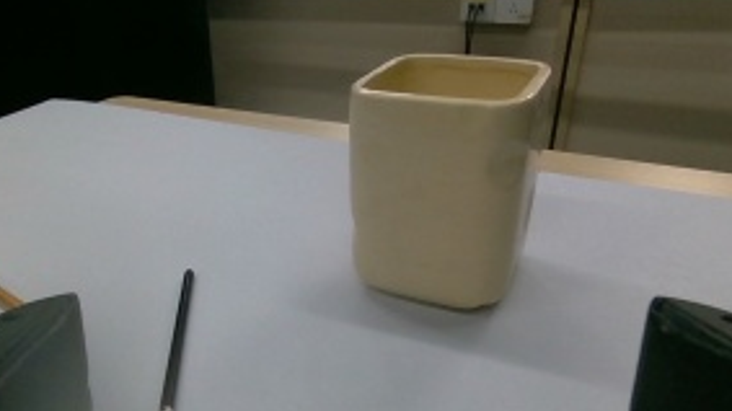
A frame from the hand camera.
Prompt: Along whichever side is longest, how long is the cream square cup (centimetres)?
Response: 13.1 centimetres.

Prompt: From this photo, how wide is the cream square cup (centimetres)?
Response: 8.5 centimetres.

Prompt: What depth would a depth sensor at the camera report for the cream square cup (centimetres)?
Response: 23.4 centimetres.

